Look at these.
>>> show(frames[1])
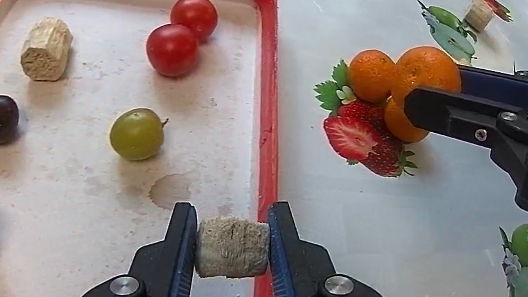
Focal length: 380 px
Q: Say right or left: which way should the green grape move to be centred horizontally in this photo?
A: right
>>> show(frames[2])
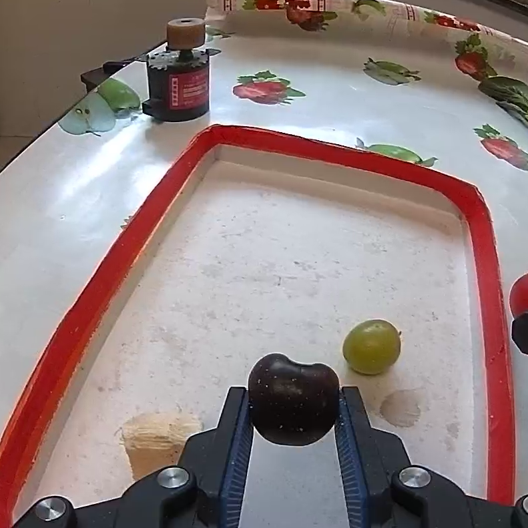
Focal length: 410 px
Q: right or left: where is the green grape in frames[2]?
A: right
